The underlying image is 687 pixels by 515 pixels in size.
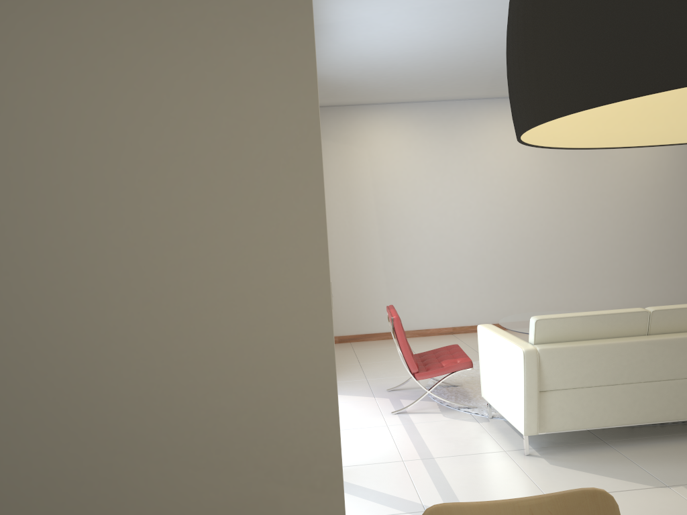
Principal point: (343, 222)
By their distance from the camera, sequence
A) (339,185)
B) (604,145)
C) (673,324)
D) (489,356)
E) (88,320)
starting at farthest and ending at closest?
(339,185)
(489,356)
(673,324)
(88,320)
(604,145)

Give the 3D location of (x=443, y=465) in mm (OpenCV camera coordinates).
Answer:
(650, 1578, 3850)

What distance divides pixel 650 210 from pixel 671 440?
16.6ft

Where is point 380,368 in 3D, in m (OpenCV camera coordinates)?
(0.40, 1.59, 6.48)

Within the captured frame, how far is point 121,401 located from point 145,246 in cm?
55

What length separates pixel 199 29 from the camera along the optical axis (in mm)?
2114

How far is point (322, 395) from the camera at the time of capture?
2.14 m

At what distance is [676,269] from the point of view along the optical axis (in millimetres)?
8348

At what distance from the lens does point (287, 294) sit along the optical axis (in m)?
2.13

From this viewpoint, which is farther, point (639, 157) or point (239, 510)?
point (639, 157)

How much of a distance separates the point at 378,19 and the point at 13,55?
314 centimetres

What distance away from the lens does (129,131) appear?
2.09 meters

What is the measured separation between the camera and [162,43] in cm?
210

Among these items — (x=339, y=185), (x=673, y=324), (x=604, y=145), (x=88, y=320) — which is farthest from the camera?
(x=339, y=185)

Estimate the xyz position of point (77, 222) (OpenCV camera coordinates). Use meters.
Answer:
(-0.93, 0.00, 2.08)

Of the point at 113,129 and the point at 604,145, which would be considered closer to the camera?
the point at 604,145

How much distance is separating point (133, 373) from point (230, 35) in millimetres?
1244

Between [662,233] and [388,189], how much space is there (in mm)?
3921

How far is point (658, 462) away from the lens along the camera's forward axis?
12.1 ft

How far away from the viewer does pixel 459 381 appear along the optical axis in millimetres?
5748

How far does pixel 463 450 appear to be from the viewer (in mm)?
4070

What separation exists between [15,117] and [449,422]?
3.77 meters
